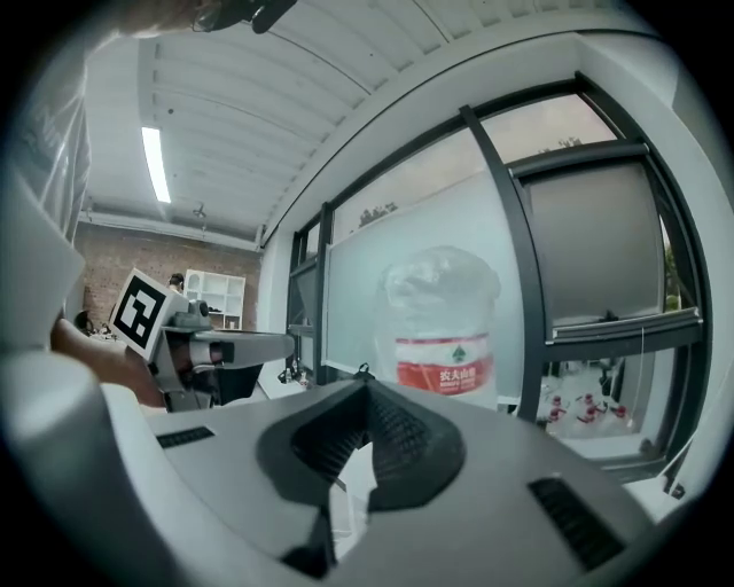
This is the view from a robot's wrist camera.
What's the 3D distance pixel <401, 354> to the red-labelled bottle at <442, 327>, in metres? 0.08 meters
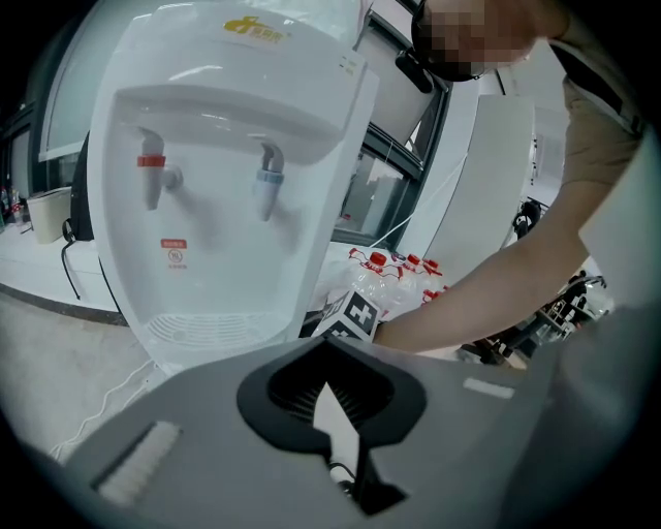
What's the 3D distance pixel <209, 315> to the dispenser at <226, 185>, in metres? 0.20 meters
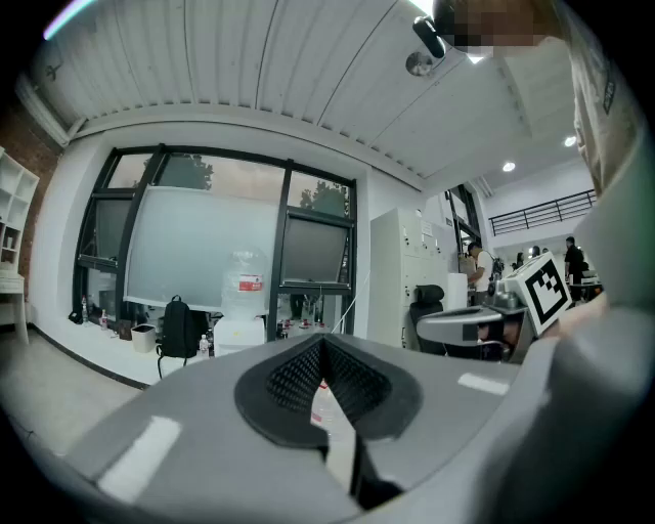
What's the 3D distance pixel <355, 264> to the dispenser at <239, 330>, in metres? 1.43 meters
